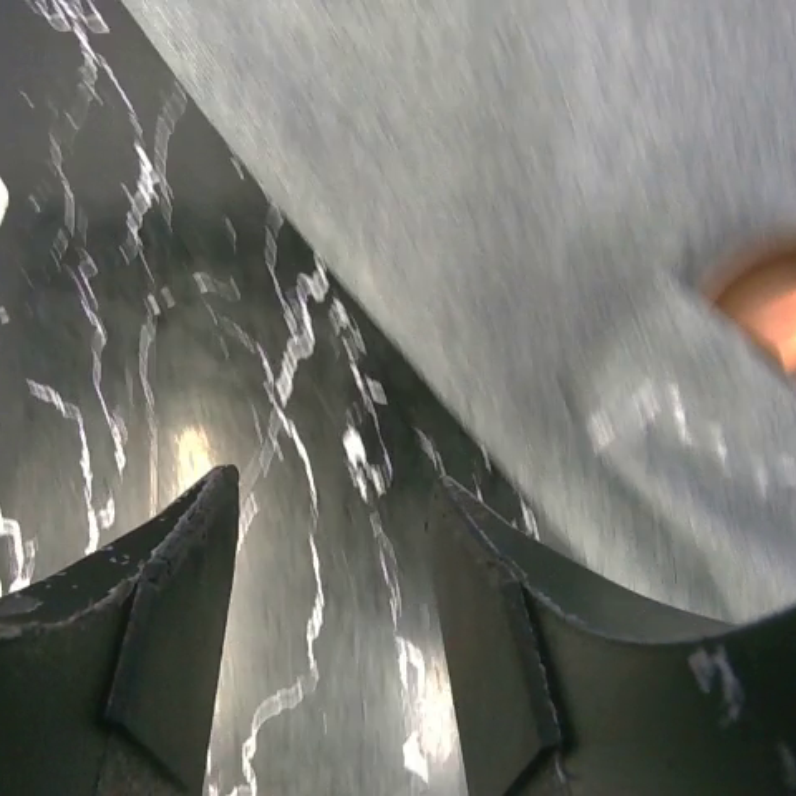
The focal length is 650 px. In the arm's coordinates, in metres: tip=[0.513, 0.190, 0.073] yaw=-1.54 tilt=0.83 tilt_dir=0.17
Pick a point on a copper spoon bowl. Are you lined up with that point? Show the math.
Copper spoon bowl: at (788, 291)
Where the gripper would land if lowered vertically: (356, 457)
Error right in the picture ≈ 0.116 m
Error up in the picture ≈ 0.046 m
Picture right, in the arm's axes = (cos(yaw), sin(yaw)) = (cos(-1.54), sin(-1.54)) = (0.031, -1.000)
Picture up, in the arm's axes = (-sin(yaw), cos(yaw)) = (1.000, 0.031)
Move = error right × picture right + error up × picture up = 0.116 × (0.031, -1.000) + 0.046 × (1.000, 0.031) = (0.050, -0.115) m
New position = tip + move = (0.513, 0.190) + (0.050, -0.115) = (0.563, 0.075) m
Length of the move = √(0.050² + (-0.115)²) = 0.125 m
Lined up (within 0.02 m)? 0.125 ≥ 0.02, so no
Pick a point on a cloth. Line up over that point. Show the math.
Cloth: at (519, 174)
Where the gripper would land if lowered vertically: (356, 457)
Error right in the picture ≈ 0.050 m
Error up in the picture ≈ 0.085 m
Picture right, in the arm's axes = (cos(yaw), sin(yaw)) = (cos(-1.54), sin(-1.54)) = (0.031, -1.000)
Picture up, in the arm's axes = (-sin(yaw), cos(yaw)) = (1.000, 0.031)
Move = error right × picture right + error up × picture up = 0.050 × (0.031, -1.000) + 0.085 × (1.000, 0.031) = (0.087, -0.047) m
New position = tip + move = (0.513, 0.190) + (0.087, -0.047) = (0.600, 0.143) m
Length of the move = √(0.087² + (-0.047)²) = 0.099 m
Lined up before moving (within 0.02 m)? 0.099 ≥ 0.02, so no
